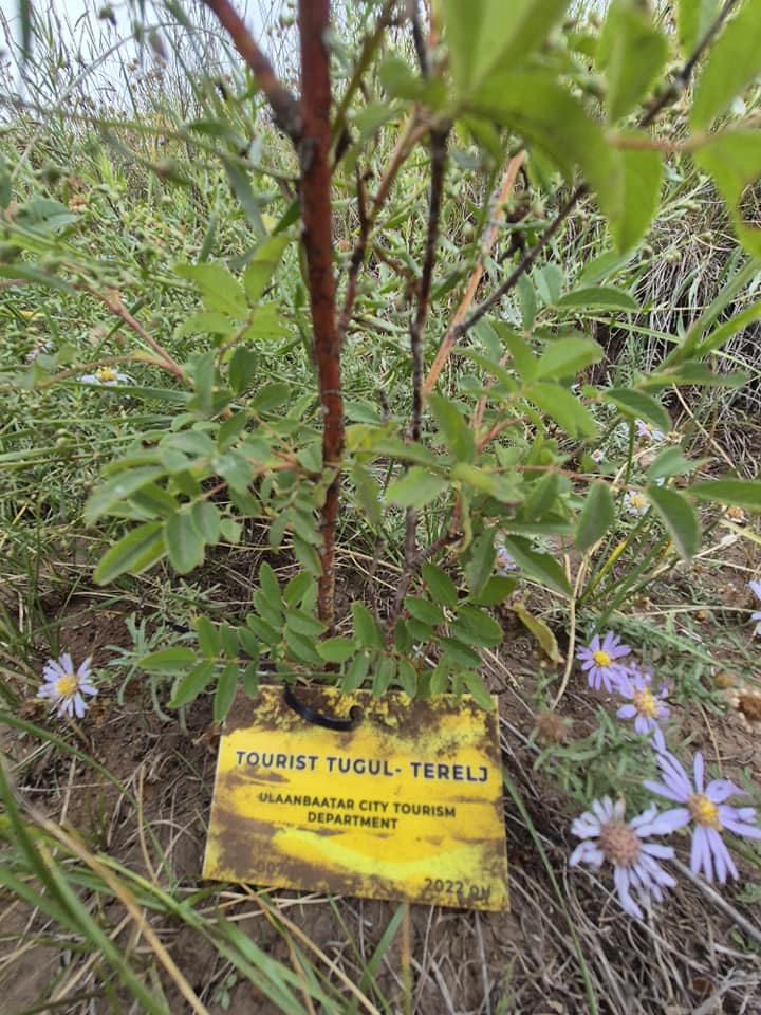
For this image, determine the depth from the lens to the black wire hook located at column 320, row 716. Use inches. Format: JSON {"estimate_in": 10.2}
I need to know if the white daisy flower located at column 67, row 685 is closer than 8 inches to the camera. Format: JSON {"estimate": false}
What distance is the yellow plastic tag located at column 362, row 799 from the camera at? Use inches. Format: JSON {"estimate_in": 9.7}
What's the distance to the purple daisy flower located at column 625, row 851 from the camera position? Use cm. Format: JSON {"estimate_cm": 21.9}
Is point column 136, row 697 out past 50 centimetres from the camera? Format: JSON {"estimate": false}
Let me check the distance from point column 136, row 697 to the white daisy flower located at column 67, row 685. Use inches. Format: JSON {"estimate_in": 1.1}
